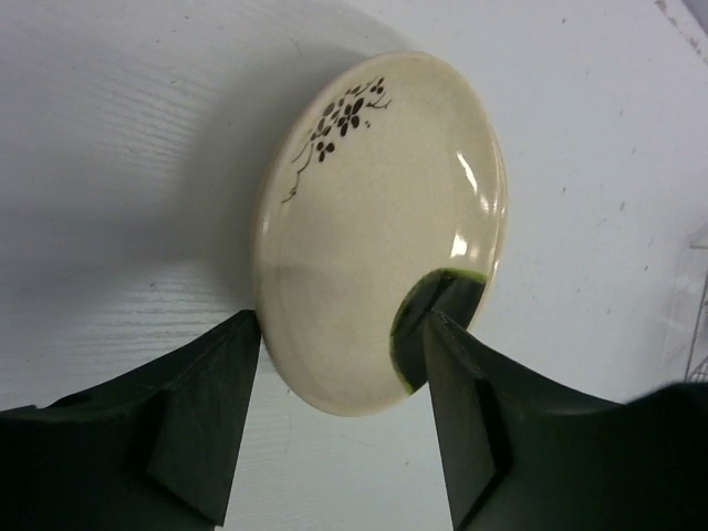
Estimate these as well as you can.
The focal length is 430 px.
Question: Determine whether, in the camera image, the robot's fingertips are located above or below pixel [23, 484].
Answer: above

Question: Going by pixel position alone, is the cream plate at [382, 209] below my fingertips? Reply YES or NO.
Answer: NO

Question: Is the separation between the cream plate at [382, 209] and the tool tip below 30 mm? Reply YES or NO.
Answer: NO

